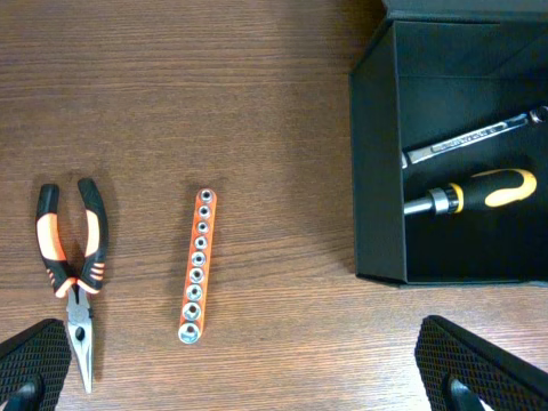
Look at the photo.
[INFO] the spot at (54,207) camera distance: 283 mm.
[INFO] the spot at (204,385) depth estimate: 292 mm.
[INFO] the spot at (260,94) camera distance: 327 mm.
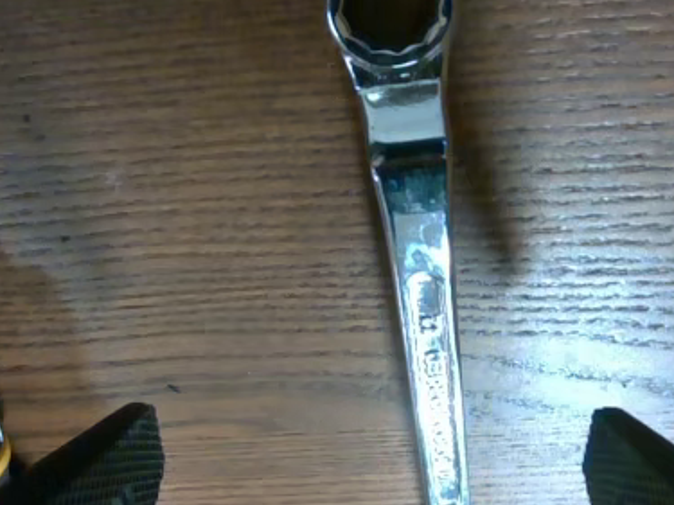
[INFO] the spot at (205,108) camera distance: 97 mm.
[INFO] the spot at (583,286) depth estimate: 111 mm.
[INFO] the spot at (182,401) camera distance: 130 mm.
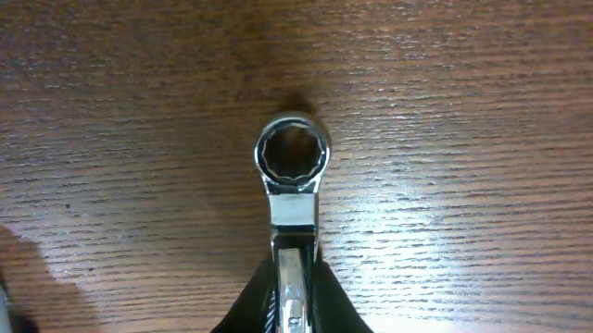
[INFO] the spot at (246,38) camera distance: 71 mm.
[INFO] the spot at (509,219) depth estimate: 95 mm.
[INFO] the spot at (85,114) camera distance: 75 mm.
